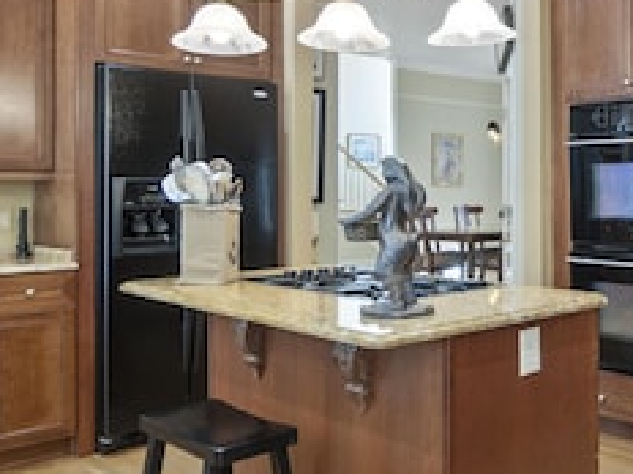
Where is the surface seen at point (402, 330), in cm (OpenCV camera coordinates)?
(21, 21, 180)

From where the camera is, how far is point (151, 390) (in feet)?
13.4

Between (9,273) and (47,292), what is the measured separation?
179mm

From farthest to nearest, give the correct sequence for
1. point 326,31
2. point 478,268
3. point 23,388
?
1. point 478,268
2. point 23,388
3. point 326,31

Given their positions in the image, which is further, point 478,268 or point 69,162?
point 478,268

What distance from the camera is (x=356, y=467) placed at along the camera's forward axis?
226 centimetres

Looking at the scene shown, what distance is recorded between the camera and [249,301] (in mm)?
2355

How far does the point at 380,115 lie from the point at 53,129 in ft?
16.1

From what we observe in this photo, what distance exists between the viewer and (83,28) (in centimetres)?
397

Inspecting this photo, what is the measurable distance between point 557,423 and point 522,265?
191 cm

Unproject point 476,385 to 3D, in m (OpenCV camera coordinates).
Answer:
(0.42, 0.38, 1.99)

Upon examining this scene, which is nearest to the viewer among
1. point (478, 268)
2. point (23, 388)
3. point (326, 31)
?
point (326, 31)

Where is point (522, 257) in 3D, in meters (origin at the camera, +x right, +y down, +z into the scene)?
(1.10, 0.11, 4.04)

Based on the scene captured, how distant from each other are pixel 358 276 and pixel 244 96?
180 centimetres

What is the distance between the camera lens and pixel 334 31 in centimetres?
256

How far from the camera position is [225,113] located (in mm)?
4197

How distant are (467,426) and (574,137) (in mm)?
2120

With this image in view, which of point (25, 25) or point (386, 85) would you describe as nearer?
point (25, 25)

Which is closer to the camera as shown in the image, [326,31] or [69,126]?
[326,31]

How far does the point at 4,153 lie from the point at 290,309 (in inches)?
96.6

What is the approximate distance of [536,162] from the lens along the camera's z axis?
384 cm

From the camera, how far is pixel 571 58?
366 centimetres

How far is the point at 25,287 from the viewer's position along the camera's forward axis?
3909mm
